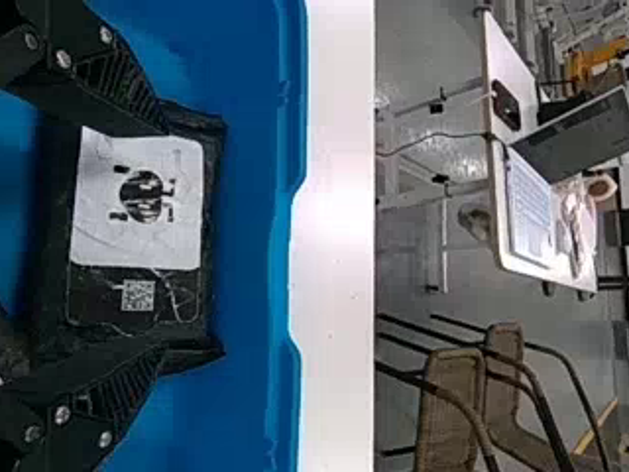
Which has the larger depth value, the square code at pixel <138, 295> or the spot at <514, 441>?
The spot at <514, 441>.

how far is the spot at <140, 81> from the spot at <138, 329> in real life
Roughly 4.2 inches.

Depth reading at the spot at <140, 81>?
Roughly 5.9 inches.

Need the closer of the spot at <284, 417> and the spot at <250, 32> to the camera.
The spot at <284, 417>.

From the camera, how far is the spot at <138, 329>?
Roughly 7.6 inches.

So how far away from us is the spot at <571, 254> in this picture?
Roughly 52.8 inches.

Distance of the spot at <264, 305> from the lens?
Roughly 8.4 inches.

